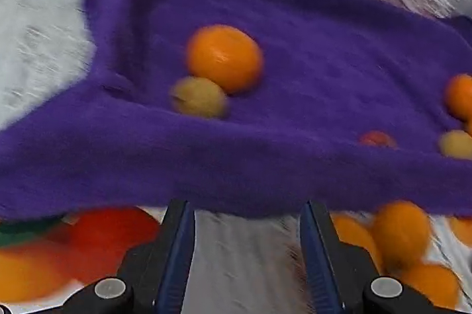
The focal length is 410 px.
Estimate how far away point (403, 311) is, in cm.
6.8
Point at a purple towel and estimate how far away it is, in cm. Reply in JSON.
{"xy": [354, 65], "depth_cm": 31.3}
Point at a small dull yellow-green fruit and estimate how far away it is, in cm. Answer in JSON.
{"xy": [200, 98], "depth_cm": 19.4}
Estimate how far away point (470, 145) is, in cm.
24.1
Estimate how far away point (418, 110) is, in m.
0.295
